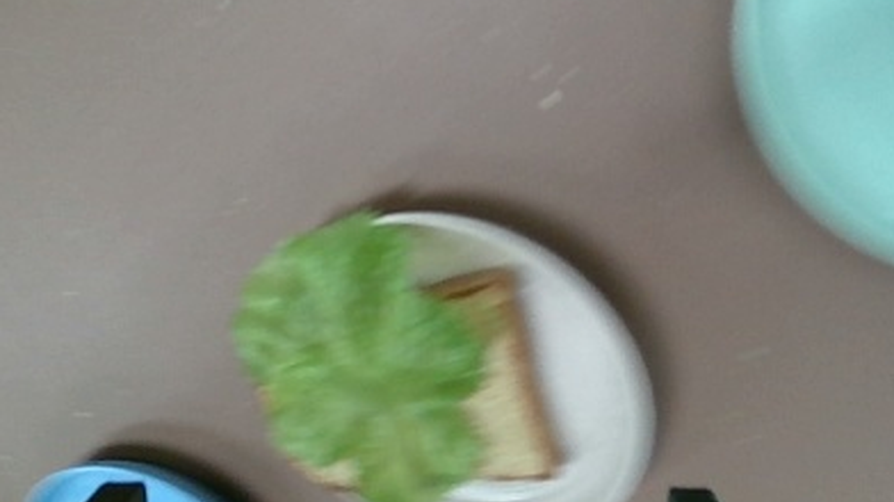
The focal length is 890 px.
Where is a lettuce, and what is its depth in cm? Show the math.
Pixel: (366, 366)
Opposite edges: (276, 247), (449, 488)
Size in pixels = √((449 - 276)² + (488 - 247)²) = 297 px
Physical size ≈ 15.2 cm
Distance from the camera = focal length × physical size / size in pixels = 890 × 15.2 / 297 = 45.5 cm
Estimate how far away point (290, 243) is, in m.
0.45
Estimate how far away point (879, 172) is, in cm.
34.2
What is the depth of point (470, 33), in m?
0.38
